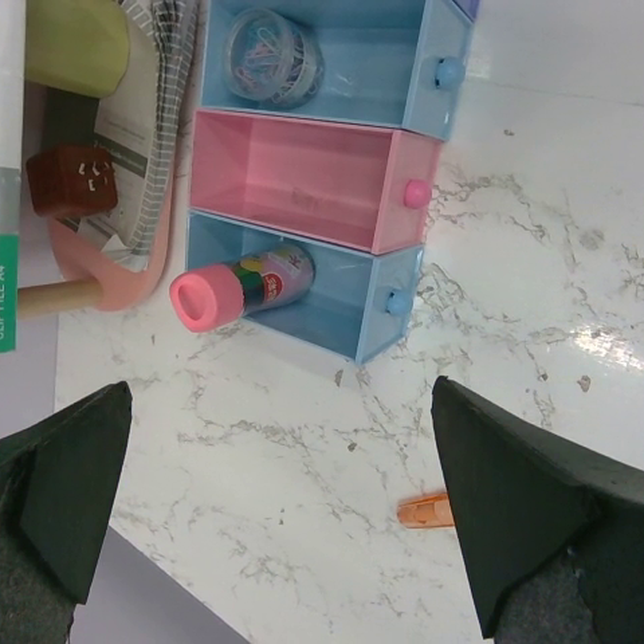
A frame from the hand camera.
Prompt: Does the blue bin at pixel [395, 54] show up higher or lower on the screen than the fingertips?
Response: In the 2D image, the blue bin at pixel [395, 54] appears higher than the fingertips.

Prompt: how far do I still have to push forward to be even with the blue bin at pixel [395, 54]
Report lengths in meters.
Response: Looks like 0.299 metres.

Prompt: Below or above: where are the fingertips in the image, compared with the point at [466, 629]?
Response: In the image, the fingertips are above the point at [466, 629].

